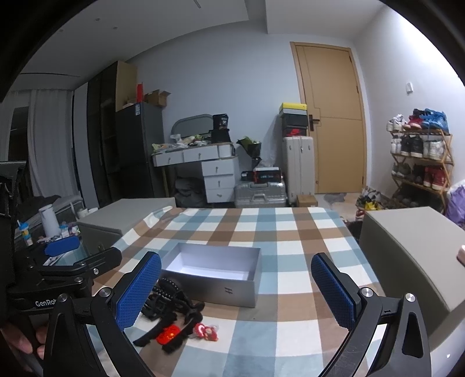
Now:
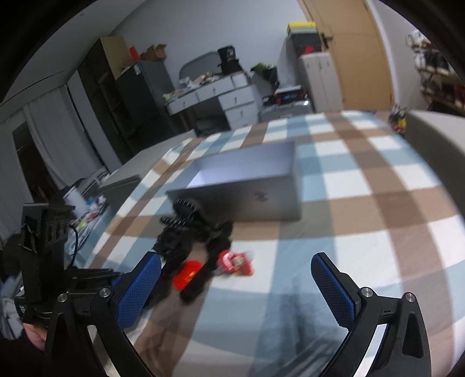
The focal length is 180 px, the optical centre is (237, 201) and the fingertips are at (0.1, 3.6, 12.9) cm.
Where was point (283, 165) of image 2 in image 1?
[248, 265]
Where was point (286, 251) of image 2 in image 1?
[242, 328]
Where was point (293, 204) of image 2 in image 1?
[251, 299]
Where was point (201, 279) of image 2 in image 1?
[180, 338]
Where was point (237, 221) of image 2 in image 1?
[208, 302]
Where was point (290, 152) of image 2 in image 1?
[255, 256]
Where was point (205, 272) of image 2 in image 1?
[183, 334]
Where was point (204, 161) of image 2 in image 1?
[185, 246]
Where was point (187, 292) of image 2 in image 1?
[168, 346]
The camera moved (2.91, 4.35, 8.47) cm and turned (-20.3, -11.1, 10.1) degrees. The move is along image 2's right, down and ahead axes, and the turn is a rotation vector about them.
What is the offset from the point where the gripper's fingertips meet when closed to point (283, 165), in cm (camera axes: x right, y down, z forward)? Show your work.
In image 1: (248, 265)
Lens distortion: too large to triangulate
Depth ≈ 26.5 cm
Right of the camera ≈ 7.0 cm
Down from the camera ≈ -5.6 cm
From the fingertips = (right, down, depth) - fingertips = (7.0, -5.6, 26.5) - (0.1, 3.6, 12.9) = (6.9, -9.2, 13.6) cm
Would closing now pinch that exact spot? no
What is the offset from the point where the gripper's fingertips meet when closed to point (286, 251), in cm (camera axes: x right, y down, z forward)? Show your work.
In image 1: (242, 328)
Lens distortion: too large to triangulate
Depth ≈ 17.7 cm
Right of the camera ≈ 5.1 cm
Down from the camera ≈ 5.2 cm
From the fingertips = (right, down, depth) - fingertips = (5.1, 5.2, 17.7) - (0.1, 3.6, 12.9) = (5.0, 1.6, 4.8) cm
Would closing now pinch that exact spot? no
